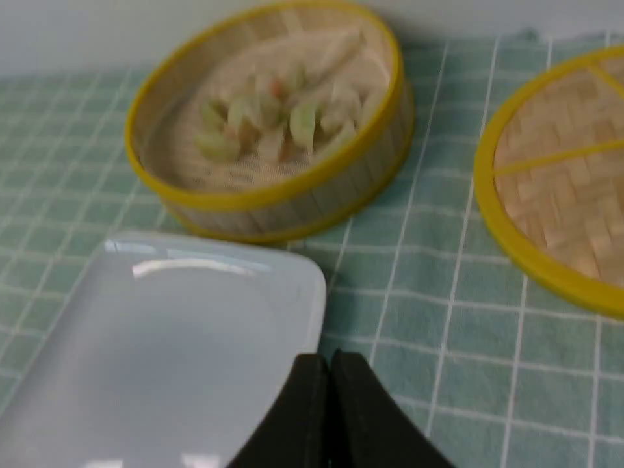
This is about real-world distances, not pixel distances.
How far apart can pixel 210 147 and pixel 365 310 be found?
0.218m

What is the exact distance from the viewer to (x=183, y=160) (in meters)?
0.561

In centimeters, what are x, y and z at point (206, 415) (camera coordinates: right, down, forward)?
(-7.7, 13.3, 43.0)

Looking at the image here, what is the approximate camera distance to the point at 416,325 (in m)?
0.424

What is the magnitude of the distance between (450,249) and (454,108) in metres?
0.149

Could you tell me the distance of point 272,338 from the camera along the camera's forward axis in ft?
1.467

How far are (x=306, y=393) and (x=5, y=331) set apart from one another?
1.738 feet

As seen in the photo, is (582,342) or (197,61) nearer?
(582,342)

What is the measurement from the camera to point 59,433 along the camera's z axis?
0.457 m

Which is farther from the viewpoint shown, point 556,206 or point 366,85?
point 366,85

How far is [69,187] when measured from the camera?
63.4cm

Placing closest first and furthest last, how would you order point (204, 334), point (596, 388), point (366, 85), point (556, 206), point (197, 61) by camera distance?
1. point (596, 388)
2. point (556, 206)
3. point (204, 334)
4. point (366, 85)
5. point (197, 61)

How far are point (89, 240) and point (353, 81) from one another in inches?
11.68

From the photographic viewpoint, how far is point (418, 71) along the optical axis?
0.575m

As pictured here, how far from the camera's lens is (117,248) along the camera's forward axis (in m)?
0.531

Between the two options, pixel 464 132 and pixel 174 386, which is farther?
pixel 464 132

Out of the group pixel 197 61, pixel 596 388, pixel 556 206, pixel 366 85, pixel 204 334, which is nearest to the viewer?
pixel 596 388

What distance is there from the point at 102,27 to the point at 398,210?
17.13 inches

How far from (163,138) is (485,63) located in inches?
12.38

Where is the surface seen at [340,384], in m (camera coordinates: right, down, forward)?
(0.005, 0.025, 0.099)

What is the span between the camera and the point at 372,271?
0.461m

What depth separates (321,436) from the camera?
0.085 m

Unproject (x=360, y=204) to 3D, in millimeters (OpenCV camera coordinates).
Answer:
(41, -25, 495)
